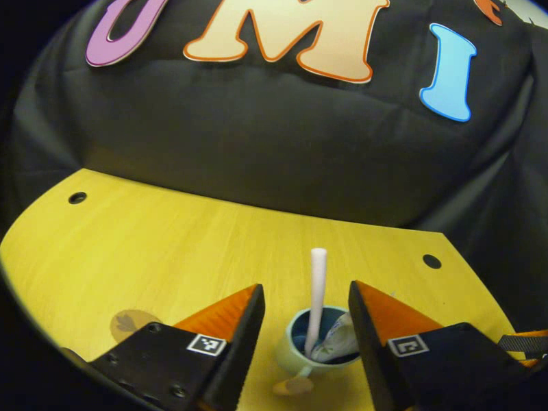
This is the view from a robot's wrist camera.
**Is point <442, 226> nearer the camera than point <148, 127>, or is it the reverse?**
Point <148, 127>

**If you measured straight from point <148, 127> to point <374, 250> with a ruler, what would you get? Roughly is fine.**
56 cm

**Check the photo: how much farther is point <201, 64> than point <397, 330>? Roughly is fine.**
23 cm

